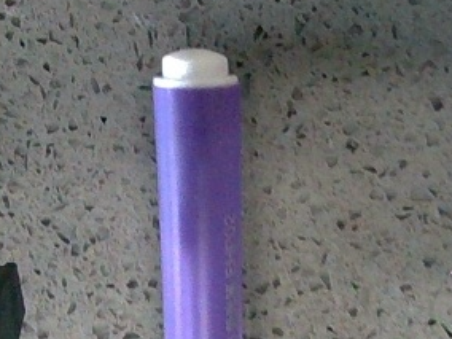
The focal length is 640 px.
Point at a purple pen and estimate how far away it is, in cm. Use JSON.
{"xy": [196, 88], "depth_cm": 11.3}
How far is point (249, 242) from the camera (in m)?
0.129
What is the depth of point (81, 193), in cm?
13.4
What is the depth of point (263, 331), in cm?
13.2
